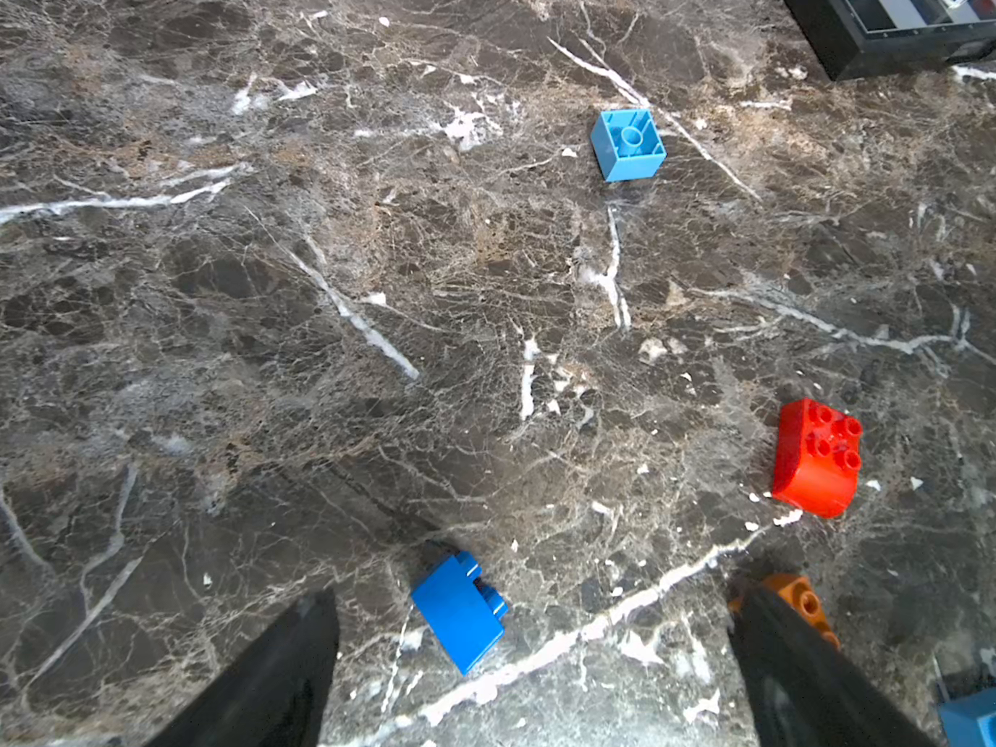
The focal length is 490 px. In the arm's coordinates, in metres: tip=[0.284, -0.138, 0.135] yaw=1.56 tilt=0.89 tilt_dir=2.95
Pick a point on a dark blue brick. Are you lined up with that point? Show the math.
Dark blue brick: at (459, 612)
Spot straight below the gripper: (474, 584)
Offset right in the picture: about -0.005 m
Offset up in the picture: about -0.008 m
Picture right, in the arm's axes = (cos(yaw), sin(yaw)) = (cos(1.56), sin(1.56)) = (0.011, 1.000)
Picture up, in the arm's axes = (-sin(yaw), cos(yaw)) = (-1.000, 0.011)
Move = offset right * picture right + offset up * picture up = -0.005 * (0.011, 1.000) + (-0.008) * (-1.000, 0.011) = (0.008, -0.005) m
Target = tip + move = (0.284, -0.138) + (0.008, -0.005) = (0.292, -0.143) m
Distance to move = sqrt(0.008^2 + (-0.005)^2) = 0.009 m
Lined up (within 0.02 m)? 0.009 < 0.02, so yes
